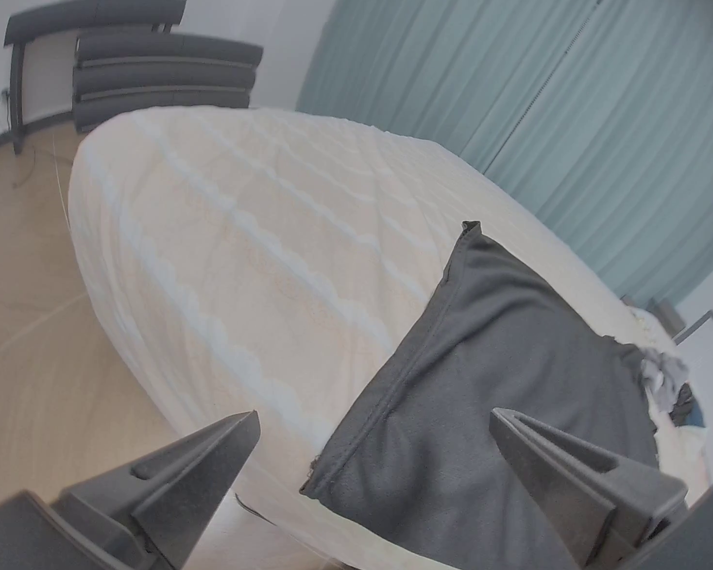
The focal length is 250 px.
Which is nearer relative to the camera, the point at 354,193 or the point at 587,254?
the point at 354,193

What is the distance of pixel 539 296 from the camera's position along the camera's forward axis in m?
0.337

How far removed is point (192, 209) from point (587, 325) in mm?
634

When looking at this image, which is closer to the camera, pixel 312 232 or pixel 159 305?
pixel 159 305

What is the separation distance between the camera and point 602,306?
57.5 centimetres

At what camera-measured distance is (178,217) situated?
0.176 metres

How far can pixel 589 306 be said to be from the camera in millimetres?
489

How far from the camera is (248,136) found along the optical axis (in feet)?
1.014

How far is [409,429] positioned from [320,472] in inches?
2.16

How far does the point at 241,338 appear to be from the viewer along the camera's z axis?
0.463 ft

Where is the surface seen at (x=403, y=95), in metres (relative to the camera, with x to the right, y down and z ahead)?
(0.298, -1.298, 1.464)

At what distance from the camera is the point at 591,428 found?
0.621 feet

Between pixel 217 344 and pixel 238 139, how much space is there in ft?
0.935

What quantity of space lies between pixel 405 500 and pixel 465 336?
0.137 meters

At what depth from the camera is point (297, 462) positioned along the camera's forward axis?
12.4cm

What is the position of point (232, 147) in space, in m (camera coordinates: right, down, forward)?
(-0.154, -0.169, 0.273)

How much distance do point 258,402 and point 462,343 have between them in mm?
159

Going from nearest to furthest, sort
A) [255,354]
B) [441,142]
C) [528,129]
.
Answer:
[255,354] → [528,129] → [441,142]

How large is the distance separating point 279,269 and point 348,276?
5.4cm

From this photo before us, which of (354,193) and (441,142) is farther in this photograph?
(441,142)

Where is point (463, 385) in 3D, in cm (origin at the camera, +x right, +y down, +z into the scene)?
(7.7, 7.4, 16.5)

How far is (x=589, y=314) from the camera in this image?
43.8cm

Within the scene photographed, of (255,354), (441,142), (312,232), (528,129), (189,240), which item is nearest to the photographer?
(255,354)
